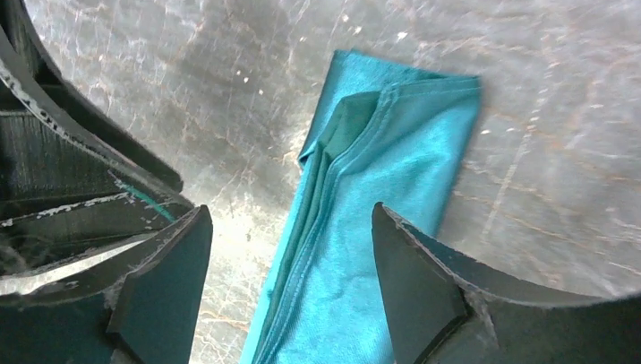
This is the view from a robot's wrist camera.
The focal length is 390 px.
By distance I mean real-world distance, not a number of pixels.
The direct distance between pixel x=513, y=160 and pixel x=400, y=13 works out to 0.104 m.
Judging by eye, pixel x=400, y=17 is 0.226 m from the camera.
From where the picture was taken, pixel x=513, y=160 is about 0.215 m away.
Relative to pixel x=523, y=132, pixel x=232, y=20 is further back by 0.037 m.
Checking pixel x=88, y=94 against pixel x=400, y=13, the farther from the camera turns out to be pixel x=88, y=94.
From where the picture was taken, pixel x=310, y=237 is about 0.228 m away.
